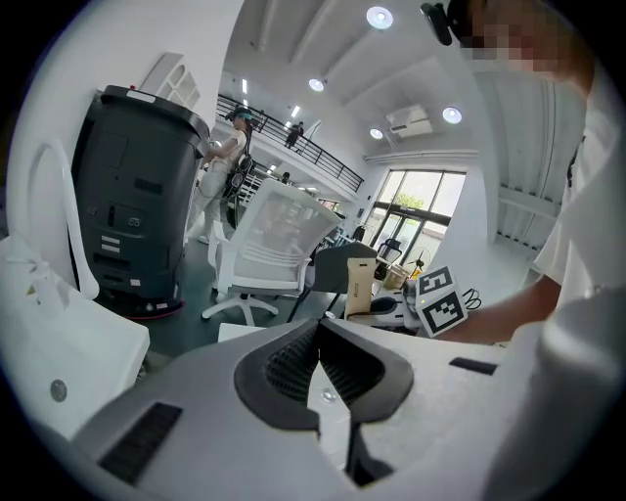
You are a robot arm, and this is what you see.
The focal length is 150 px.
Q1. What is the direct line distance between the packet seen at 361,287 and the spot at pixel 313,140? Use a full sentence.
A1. The packet seen at 361,287 and the spot at pixel 313,140 sit about 20.4 ft from each other.

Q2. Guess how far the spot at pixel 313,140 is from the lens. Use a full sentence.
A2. Along the camera's viewing axis, the spot at pixel 313,140 is 16.0 ft out.

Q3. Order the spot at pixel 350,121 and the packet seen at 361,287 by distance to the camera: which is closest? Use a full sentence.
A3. Checking the spot at pixel 350,121 against the packet seen at 361,287, the one with less depth is the packet seen at 361,287.

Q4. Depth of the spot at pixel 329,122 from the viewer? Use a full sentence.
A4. Relative to the camera, the spot at pixel 329,122 sits at a depth of 15.1 ft.

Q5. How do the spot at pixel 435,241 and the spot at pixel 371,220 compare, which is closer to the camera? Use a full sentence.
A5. Out of the spot at pixel 435,241 and the spot at pixel 371,220, closest to the camera is the spot at pixel 435,241.

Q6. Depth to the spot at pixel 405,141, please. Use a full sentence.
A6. The depth of the spot at pixel 405,141 is 13.7 ft.

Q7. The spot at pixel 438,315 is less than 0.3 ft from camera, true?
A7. no

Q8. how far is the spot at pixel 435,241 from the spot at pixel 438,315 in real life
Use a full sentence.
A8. The distance separating the spot at pixel 438,315 and the spot at pixel 435,241 is roughly 15.4 ft.

